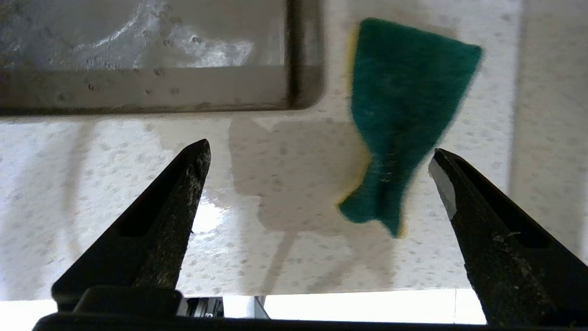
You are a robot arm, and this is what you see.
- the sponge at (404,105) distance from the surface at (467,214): 0.075 m
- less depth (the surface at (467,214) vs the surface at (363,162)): the surface at (467,214)
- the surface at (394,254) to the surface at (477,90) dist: 0.102 m
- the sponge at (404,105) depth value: 0.152 m
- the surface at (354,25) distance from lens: 0.159 m
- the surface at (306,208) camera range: 0.168 m
